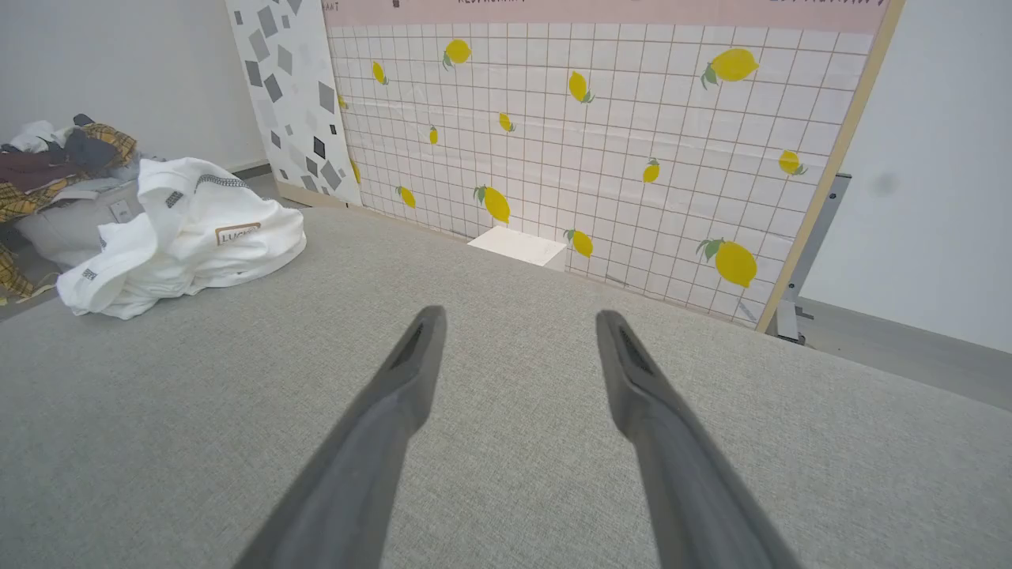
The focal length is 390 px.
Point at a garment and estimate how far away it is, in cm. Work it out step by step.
Location: (212, 235)
Endpoints: (151, 161), (192, 294)
Span in pixels = sqrt((192 - 151)^2 + (294 - 161)^2) = 139 px
True span ≈ 13.5 cm
Distance = focal length * true span / span in pixels = 390 * 13.5 / 139 = 37.9 cm
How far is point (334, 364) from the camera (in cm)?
30.9
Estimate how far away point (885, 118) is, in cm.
70.5
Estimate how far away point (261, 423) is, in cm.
26.3
